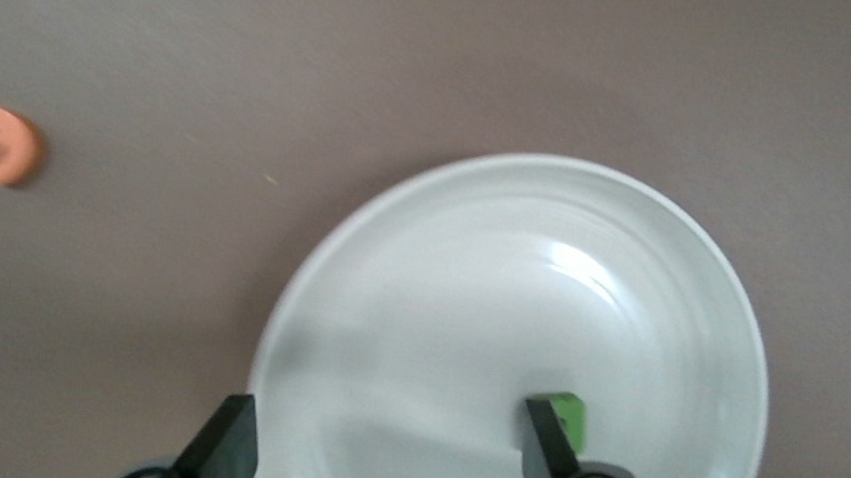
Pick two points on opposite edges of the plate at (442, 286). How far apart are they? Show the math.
Physical span ≈ 19.2 cm
Opposite edges: (253, 369), (763, 348)
Apparent span = √((763 − 253)² + (369 − 348)²) = 510 px
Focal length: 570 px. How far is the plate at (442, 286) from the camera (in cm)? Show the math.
Depth = focal length × physical span ÷ apparent span = 570 × 19.2 ÷ 510 = 21.5 cm
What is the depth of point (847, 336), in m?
0.254
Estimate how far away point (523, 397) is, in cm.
22.9
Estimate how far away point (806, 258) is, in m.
0.249
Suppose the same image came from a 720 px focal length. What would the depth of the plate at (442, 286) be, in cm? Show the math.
Depth = focal length × physical span ÷ apparent span = 720 × 19.2 ÷ 510 = 27.1 cm
